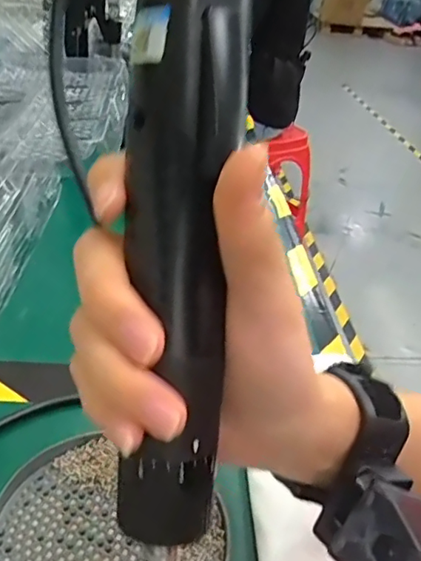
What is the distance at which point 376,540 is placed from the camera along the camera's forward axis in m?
0.202

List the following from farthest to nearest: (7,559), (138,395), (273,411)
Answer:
(7,559), (273,411), (138,395)

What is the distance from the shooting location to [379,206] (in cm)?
245.0

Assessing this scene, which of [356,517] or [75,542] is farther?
[75,542]

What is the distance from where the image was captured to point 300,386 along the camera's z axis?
0.194 metres

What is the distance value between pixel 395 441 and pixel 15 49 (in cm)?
61.8

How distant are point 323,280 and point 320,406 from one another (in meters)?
1.775

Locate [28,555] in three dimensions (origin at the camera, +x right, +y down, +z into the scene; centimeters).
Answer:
(-8.6, 13.0, 26.2)

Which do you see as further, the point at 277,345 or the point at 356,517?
the point at 356,517

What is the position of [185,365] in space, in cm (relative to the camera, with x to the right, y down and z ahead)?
(-0.8, 2.7, 17.8)

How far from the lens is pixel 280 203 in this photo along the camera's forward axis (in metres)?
0.677

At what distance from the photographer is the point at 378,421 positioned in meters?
0.236

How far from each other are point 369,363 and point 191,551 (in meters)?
1.413

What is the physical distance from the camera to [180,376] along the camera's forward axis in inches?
6.96

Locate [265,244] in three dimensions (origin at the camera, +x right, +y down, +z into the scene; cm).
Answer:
(1.6, -1.1, 16.4)

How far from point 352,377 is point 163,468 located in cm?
10.2

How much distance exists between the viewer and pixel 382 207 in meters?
2.451

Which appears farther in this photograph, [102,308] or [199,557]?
[199,557]

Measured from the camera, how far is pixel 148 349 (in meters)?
0.169

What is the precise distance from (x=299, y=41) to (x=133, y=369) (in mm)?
1827

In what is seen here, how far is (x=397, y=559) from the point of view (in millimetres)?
196

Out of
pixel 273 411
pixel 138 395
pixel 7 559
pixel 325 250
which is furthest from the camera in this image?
pixel 325 250

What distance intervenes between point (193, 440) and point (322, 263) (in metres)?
1.945
